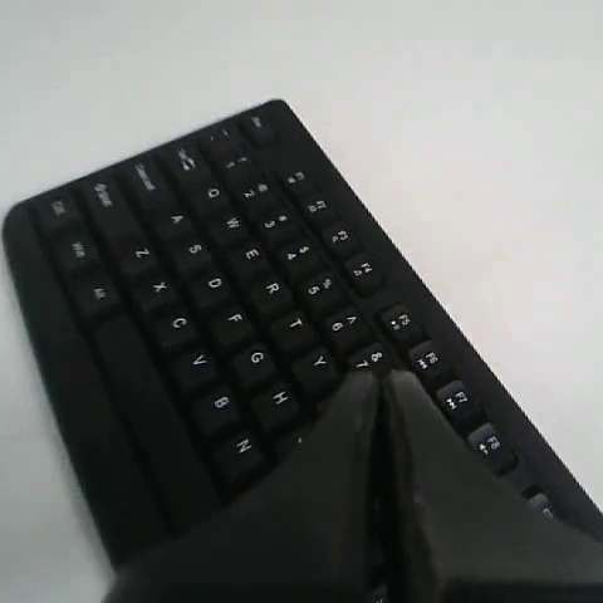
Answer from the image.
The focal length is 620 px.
[INFO] required lateral move for the keyboard at x=184, y=288: left
[INFO] remaining stroke from the fingertips to the keyboard at x=184, y=288: 0.132 m
